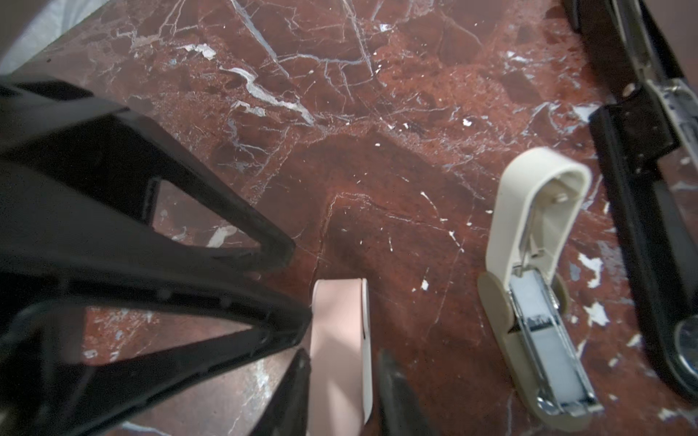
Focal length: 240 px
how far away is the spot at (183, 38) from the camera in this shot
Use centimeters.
About 27.3 centimeters.
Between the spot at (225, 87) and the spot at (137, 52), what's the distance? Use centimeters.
About 14.3 centimeters.
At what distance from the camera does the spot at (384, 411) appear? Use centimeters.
About 8.4 centimeters.
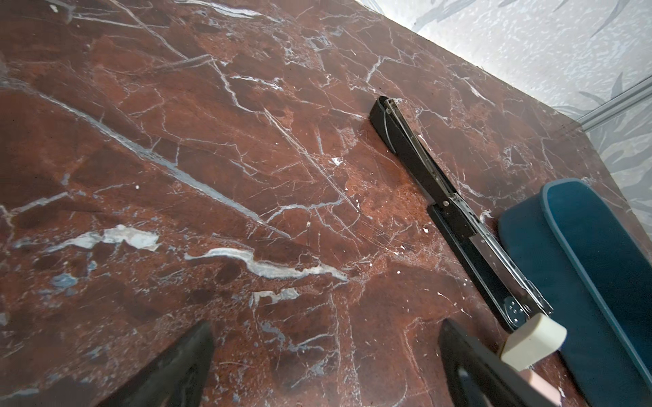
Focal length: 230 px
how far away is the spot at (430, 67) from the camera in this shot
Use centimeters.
About 43.1 centimeters.
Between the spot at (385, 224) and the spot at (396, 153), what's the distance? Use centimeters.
About 9.4 centimeters.
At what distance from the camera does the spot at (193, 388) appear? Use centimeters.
About 8.3 centimeters.
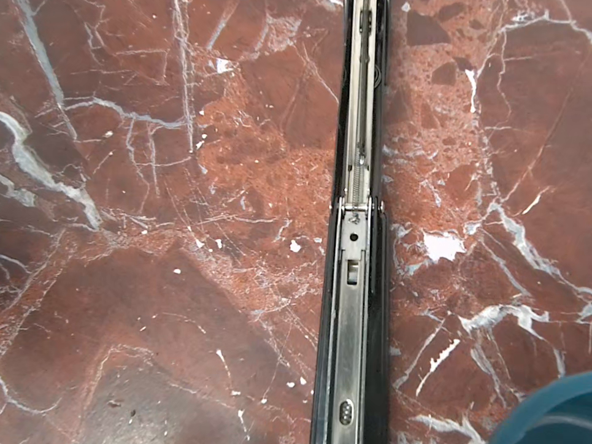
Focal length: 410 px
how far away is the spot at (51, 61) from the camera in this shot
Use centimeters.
About 31.2 centimeters.
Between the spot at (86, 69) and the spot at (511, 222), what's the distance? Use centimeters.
About 28.1 centimeters.
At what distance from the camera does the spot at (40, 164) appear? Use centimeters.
About 28.6 centimeters.
